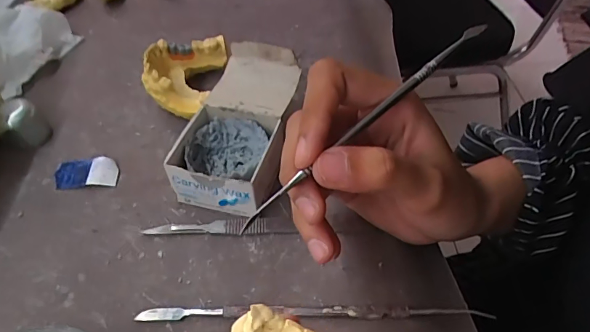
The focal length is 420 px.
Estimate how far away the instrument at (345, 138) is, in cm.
18.6
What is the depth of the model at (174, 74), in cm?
32.2
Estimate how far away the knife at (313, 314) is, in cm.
21.2
